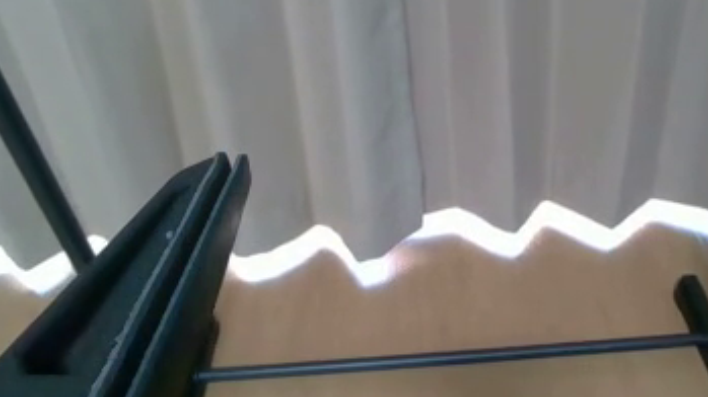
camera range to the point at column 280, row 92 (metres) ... 1.022
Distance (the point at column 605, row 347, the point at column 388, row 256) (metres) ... 0.392
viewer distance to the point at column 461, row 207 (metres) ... 1.162
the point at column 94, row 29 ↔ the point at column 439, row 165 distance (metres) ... 0.541
